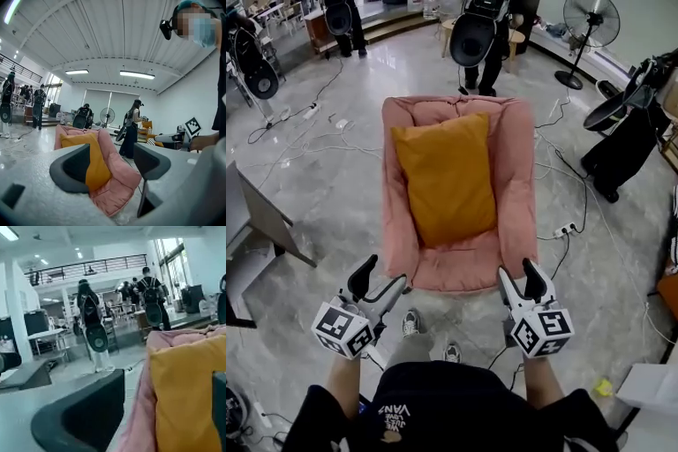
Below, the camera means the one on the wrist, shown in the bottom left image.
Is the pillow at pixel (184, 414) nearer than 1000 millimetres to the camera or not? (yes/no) yes
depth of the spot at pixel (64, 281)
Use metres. It's roughly 5.972 metres from the lens.
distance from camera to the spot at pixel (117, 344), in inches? Roughly 164.9 inches.
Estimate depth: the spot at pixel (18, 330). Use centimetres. The camera is 387.2 centimetres from the spot at pixel (18, 330).
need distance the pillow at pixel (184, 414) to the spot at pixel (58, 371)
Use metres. Roughly 3.253 metres.
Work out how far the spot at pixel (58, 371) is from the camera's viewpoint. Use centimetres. About 347.7 centimetres from the camera.
